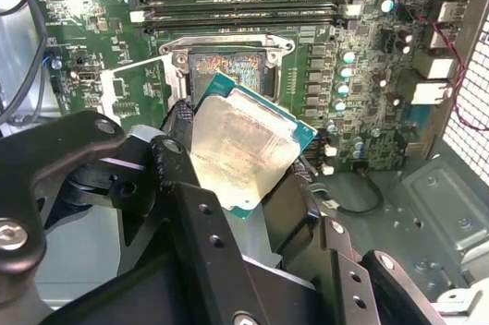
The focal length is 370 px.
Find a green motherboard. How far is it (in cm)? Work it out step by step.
Location: (318, 30)
Edges: (50, 61), (447, 61)
Size in the image = 447 − 50 = 397 px
Actual size ≈ 29.3 cm
Depth = focal length × actual size ÷ size in the image = 370 × 29.3 ÷ 397 = 27.3 cm
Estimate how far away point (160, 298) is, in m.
0.068
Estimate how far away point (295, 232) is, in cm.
12.7
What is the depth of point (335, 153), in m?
0.310
